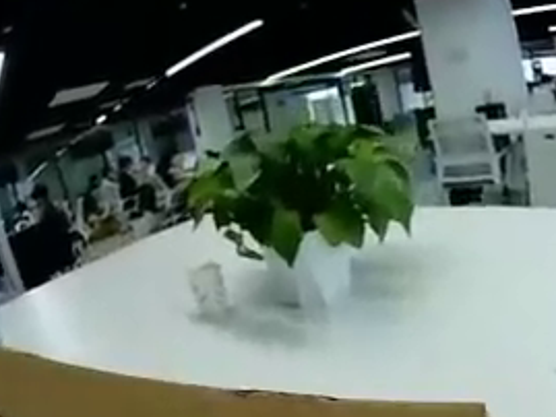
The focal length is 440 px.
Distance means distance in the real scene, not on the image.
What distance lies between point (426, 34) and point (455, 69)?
0.64m

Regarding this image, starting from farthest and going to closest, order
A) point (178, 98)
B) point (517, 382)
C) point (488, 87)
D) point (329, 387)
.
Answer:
point (178, 98) → point (488, 87) → point (329, 387) → point (517, 382)

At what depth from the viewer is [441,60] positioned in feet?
17.43

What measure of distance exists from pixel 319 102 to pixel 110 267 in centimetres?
467.2

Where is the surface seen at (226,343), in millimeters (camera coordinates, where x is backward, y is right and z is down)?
(-648, -83, 206)

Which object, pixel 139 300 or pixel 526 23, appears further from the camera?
pixel 526 23

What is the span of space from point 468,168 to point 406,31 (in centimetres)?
328.1

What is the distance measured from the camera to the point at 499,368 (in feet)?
1.33

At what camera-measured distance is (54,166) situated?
5.58 metres

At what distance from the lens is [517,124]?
2875 mm

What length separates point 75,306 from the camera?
3.514 ft

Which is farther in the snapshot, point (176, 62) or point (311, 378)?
point (176, 62)

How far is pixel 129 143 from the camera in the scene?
6.03 m

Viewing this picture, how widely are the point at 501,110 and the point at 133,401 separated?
5507 mm

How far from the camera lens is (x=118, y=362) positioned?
2.216 ft

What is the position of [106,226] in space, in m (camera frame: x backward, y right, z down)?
(-5.347, -2.226, 0.187)

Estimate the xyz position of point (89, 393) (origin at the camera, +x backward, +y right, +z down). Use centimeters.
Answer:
(-15.6, -8.0, 7.3)

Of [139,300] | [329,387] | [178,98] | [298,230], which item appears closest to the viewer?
[329,387]

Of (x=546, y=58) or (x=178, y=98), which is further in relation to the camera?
(x=178, y=98)

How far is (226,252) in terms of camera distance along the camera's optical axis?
1202 mm

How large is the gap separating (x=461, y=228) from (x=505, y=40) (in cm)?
521.6

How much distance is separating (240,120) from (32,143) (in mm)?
3099

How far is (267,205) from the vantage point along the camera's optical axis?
2.059 feet
